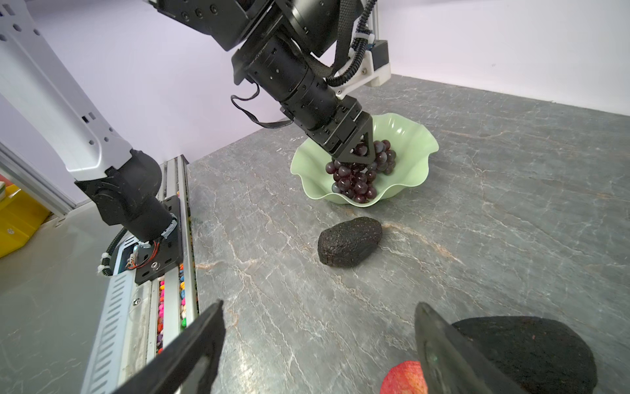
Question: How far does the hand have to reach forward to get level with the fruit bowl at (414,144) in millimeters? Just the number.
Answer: 291

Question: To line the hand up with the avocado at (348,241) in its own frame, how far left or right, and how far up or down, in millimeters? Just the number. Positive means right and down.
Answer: (40, 81)

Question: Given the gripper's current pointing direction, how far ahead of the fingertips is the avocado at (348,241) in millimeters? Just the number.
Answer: 146

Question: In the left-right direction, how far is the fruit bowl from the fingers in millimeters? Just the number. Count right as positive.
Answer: 163

